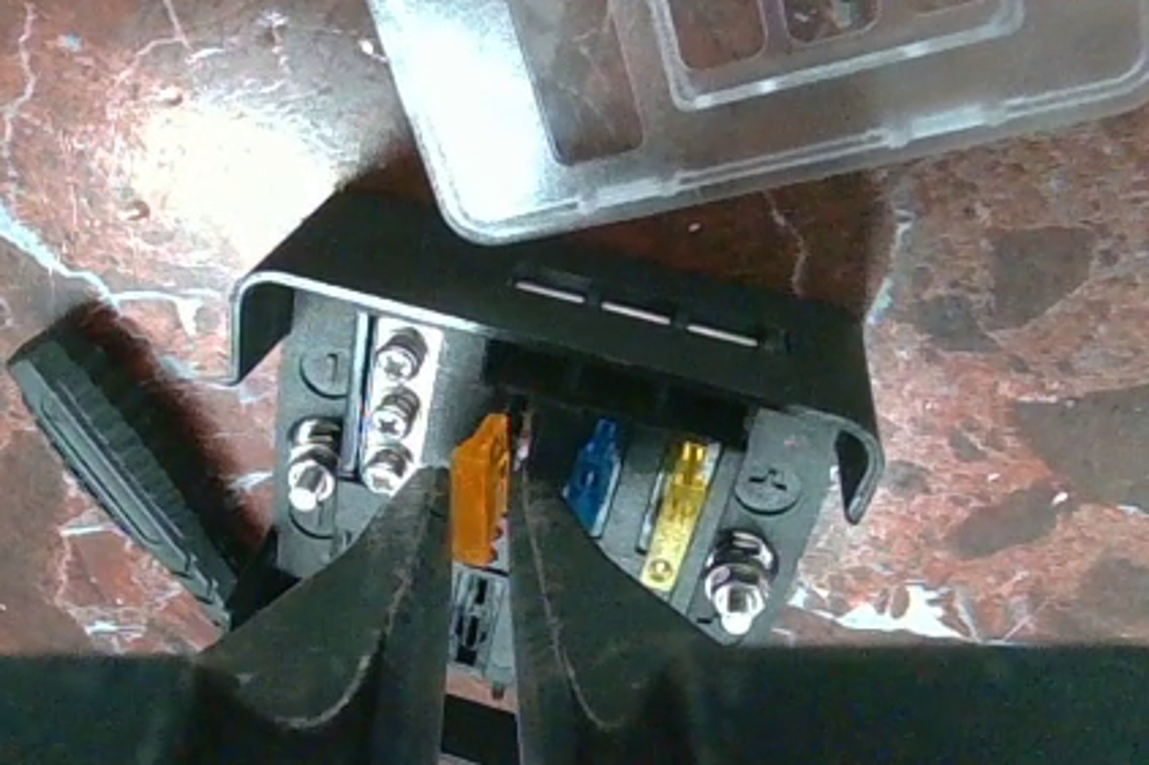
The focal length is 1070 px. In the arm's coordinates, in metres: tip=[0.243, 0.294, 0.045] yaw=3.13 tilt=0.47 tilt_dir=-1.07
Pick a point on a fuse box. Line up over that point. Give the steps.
Fuse box: pixel (545, 415)
Where the gripper would land: (460, 460)
Error right in the picture: about 0.012 m
Error up in the picture: about 0.010 m
Picture right, in the arm's axes = (cos(yaw), sin(yaw)) = (cos(3.13), sin(3.13)) = (-1.000, 0.012)
Picture up, in the arm's axes = (-sin(yaw), cos(yaw)) = (-0.012, -1.000)
Move = error right * picture right + error up * picture up = 0.012 * (-1.000, 0.012) + 0.010 * (-0.012, -1.000) = (-0.012, -0.010) m
New position = tip + move = (0.243, 0.294) + (-0.012, -0.010) = (0.231, 0.284) m
Distance to move = sqrt((-0.012)^2 + (-0.010)^2) = 0.016 m
Lined up before the move (within 0.02 m)? 0.016 < 0.02, so yes
